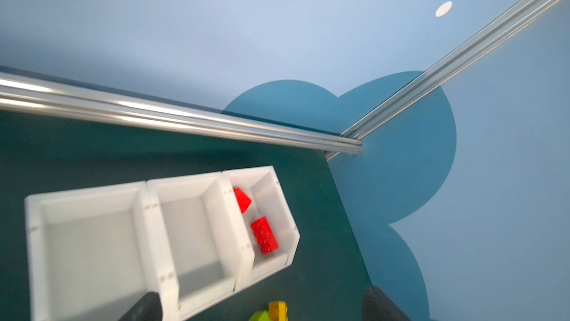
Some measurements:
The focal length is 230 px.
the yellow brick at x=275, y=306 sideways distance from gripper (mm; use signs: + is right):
27
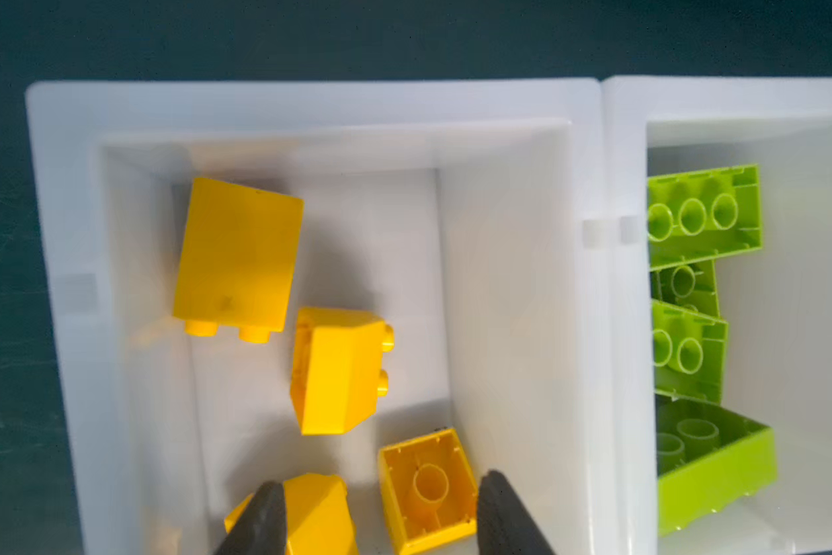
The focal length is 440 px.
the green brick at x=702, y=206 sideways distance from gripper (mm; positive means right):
119
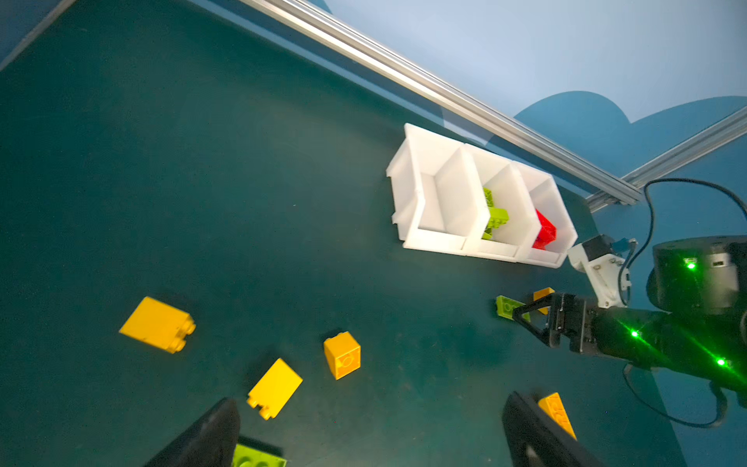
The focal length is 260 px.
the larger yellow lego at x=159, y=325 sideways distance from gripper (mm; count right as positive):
-182
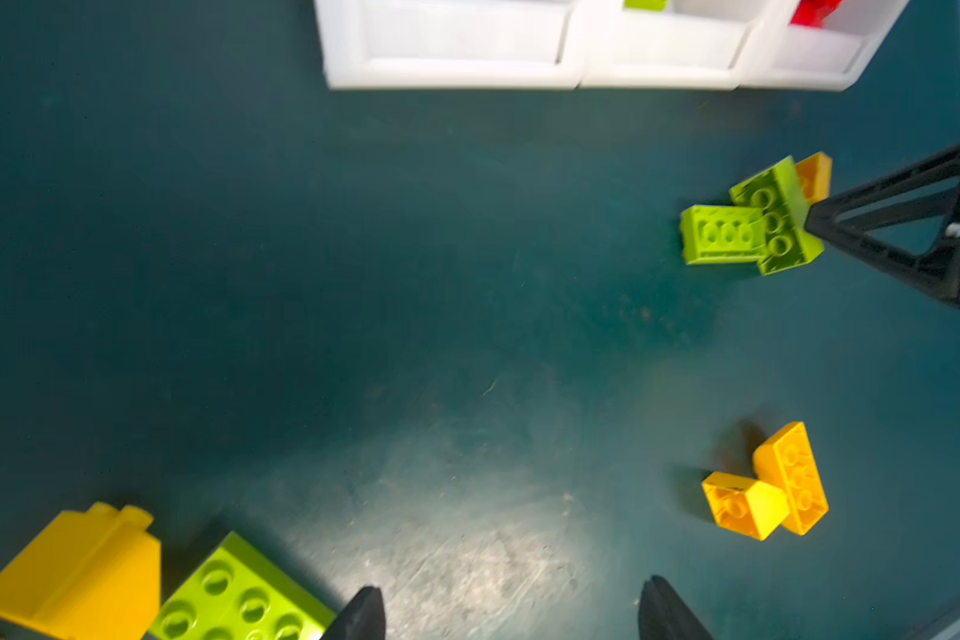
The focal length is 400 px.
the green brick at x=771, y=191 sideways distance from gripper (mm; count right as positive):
169
